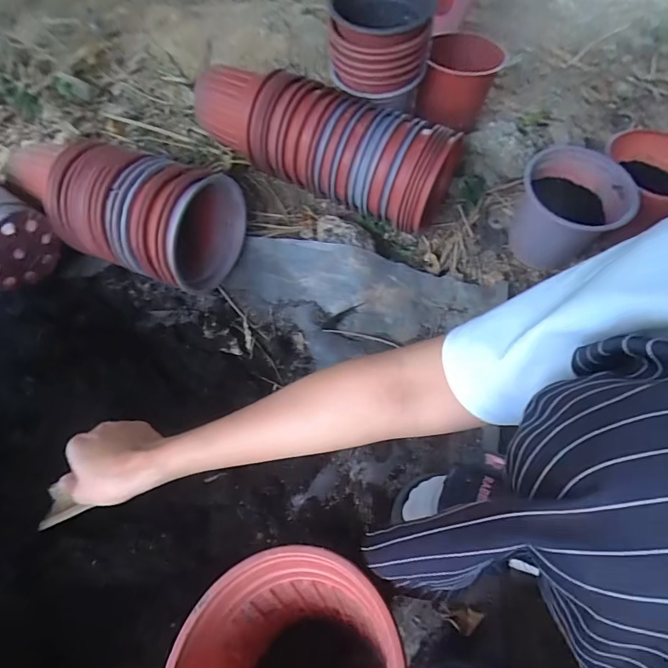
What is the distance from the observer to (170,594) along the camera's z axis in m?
0.413

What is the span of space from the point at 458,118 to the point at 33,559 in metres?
0.967

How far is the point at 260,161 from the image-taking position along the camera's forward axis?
782 mm

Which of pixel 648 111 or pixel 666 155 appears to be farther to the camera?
pixel 648 111

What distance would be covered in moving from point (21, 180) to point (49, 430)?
0.433 meters

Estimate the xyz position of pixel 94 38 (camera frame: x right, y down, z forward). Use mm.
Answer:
(-598, -737, 1031)

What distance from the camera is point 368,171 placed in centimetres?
70.3

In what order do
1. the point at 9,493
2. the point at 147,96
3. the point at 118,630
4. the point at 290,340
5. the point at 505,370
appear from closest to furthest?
the point at 505,370
the point at 118,630
the point at 9,493
the point at 290,340
the point at 147,96

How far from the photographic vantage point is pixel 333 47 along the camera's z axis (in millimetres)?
713

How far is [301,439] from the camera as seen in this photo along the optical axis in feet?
1.131

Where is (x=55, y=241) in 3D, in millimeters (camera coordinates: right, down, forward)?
(-439, -145, 651)

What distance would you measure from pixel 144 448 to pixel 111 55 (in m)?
1.103

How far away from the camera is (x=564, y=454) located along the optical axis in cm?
20.5

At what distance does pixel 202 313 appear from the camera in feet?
2.194

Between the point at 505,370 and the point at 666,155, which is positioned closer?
the point at 505,370

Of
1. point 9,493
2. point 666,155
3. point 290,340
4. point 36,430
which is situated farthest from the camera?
point 666,155

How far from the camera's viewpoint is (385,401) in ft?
1.044

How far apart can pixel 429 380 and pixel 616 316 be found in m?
0.142

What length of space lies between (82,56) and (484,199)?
102.6 cm

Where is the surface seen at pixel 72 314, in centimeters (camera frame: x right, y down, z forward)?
(-35.8, -2.7, 56.6)

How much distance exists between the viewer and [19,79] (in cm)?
97.3

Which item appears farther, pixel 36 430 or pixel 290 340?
pixel 290 340

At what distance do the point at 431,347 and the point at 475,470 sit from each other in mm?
233
